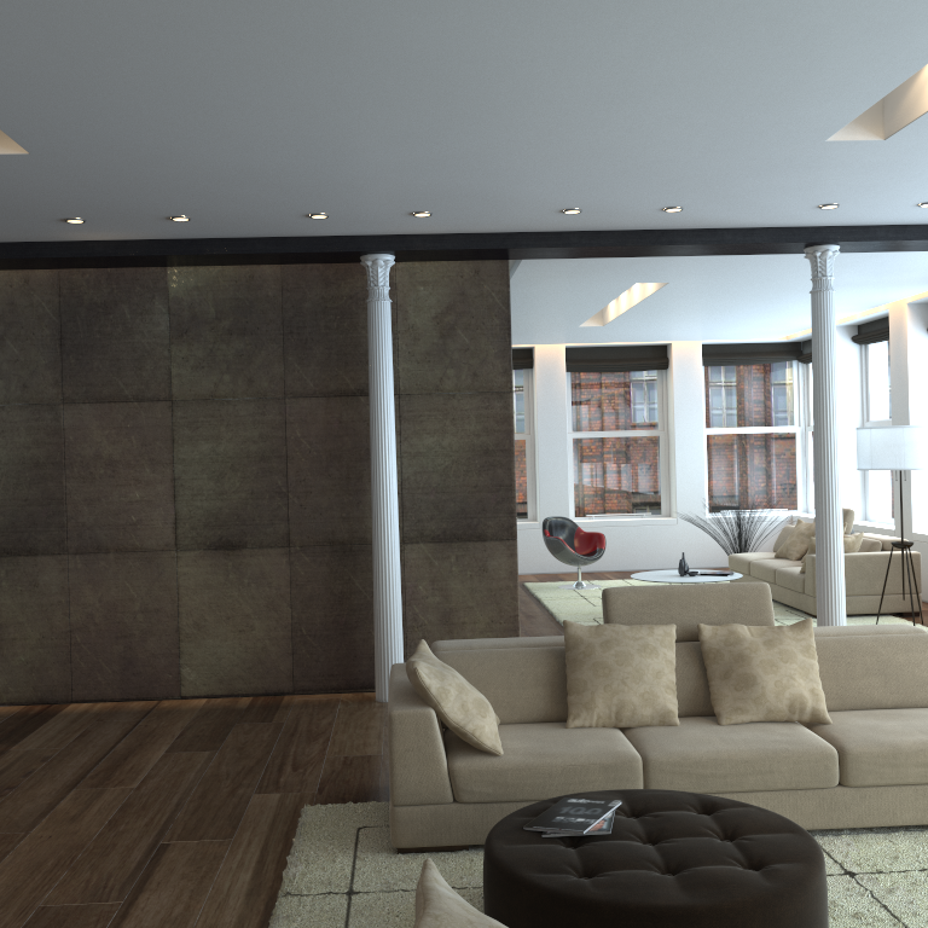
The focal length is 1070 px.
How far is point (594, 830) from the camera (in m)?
3.518
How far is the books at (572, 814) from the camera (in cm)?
354.8
